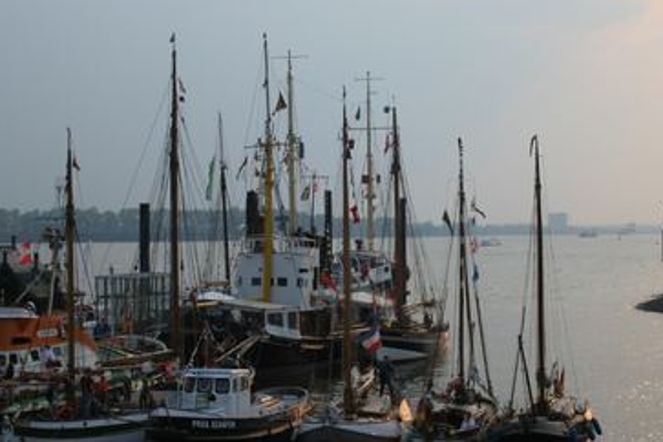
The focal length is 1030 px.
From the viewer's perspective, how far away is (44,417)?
3290 cm

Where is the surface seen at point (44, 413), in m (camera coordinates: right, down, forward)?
(-9.14, 6.17, 33.13)

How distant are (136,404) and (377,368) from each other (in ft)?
32.6

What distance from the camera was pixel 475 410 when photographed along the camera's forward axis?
34433 millimetres

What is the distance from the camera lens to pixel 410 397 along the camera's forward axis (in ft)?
155

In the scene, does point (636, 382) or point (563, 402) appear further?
point (636, 382)

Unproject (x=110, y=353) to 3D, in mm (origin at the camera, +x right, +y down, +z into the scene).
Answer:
(-9297, 5612, 43681)

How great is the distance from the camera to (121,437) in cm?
3349

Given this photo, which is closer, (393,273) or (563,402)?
(563,402)

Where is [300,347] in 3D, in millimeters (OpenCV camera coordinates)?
(-1565, 6514, 52521)

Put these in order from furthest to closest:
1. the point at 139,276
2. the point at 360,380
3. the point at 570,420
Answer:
1. the point at 139,276
2. the point at 360,380
3. the point at 570,420

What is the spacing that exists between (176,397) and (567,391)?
2320cm

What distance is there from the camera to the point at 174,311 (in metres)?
39.1

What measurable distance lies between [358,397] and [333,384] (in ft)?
40.0

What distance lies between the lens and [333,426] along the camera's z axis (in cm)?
3284

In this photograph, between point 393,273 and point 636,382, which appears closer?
point 636,382

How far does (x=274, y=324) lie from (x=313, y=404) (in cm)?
1279

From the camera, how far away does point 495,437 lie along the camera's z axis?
31945mm

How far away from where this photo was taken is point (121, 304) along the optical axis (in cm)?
6013

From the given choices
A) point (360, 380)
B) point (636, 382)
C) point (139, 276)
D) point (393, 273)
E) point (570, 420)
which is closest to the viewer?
point (570, 420)

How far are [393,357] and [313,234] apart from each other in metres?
10.5

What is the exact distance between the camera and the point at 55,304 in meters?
46.8

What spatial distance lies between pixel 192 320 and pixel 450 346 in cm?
2507
